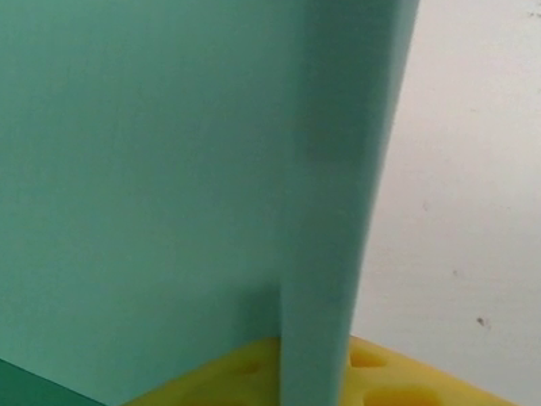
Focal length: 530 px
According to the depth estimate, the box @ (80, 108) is 12.4 cm from the camera.
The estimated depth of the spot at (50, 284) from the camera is 13.3 cm.
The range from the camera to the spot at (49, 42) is 12.3 cm.
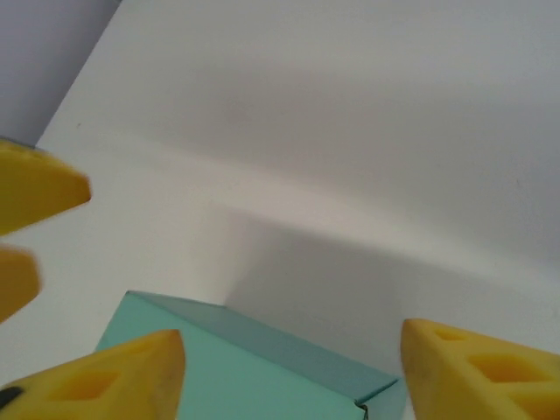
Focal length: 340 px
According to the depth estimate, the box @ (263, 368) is 15.6 cm from the camera.
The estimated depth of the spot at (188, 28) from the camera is 44.8 cm.
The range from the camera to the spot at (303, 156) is 30.6 cm.
